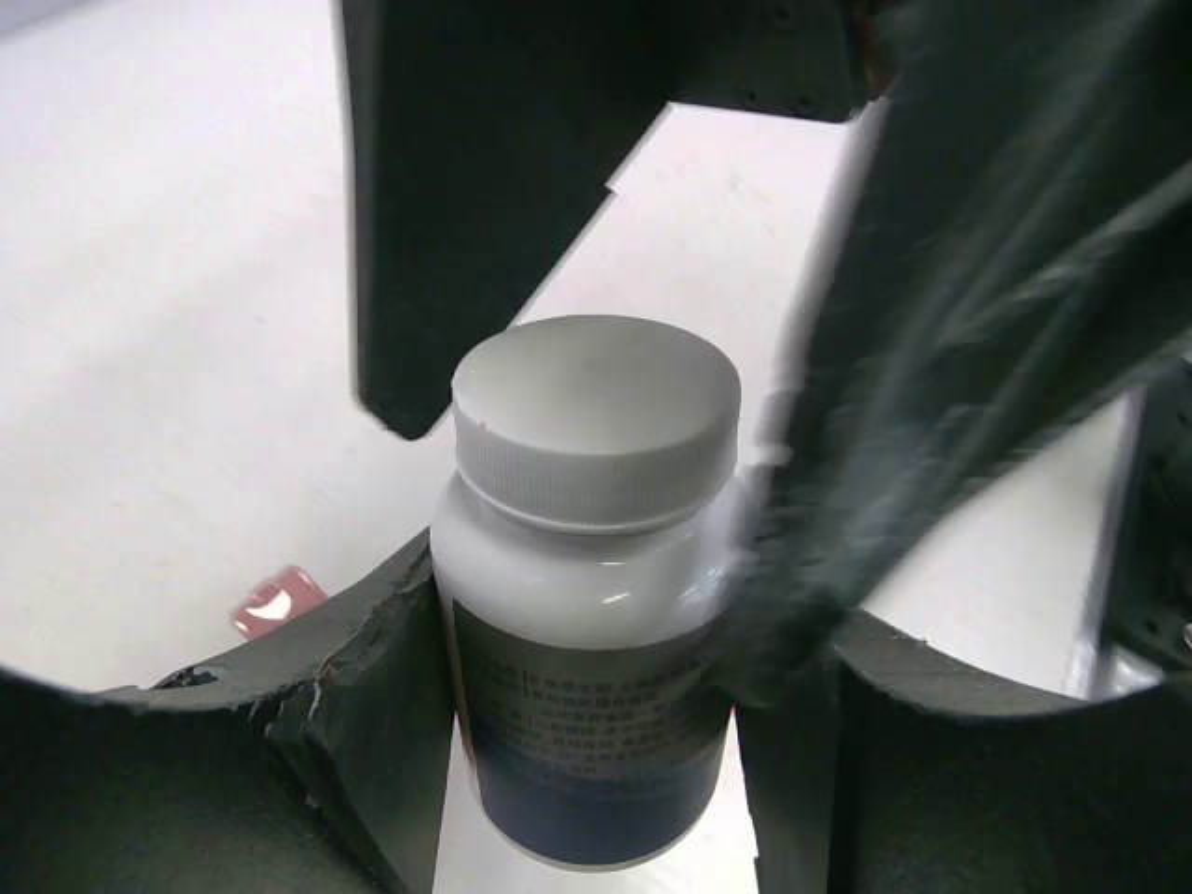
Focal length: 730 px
20 millimeters wide hole, the small white round cap at x=593, y=419 pass or not
Answer: No.
Measure the white bottle at x=589, y=511 to the small white round cap at x=593, y=419, straight line.
Answer: I'd say 11 millimeters.
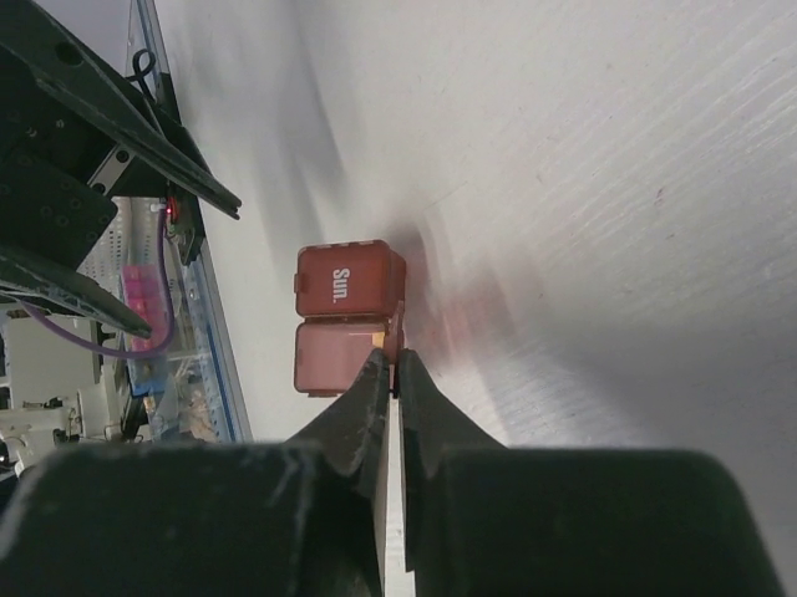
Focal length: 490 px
14 millimeters wide hole, the dark red container at x=350, y=279 pass or not
Answer: No.
